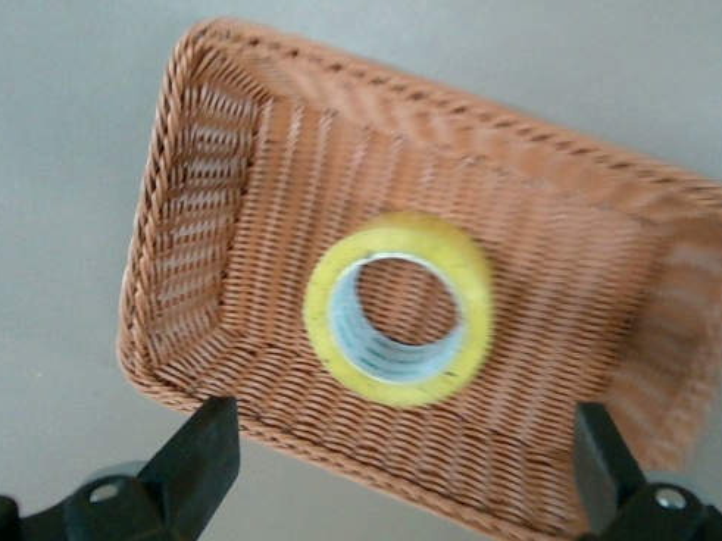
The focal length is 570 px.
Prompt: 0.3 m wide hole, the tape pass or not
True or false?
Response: True.

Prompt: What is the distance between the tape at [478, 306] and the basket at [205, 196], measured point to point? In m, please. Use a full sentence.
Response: Measured point to point, the tape and the basket are 0.189 m apart.

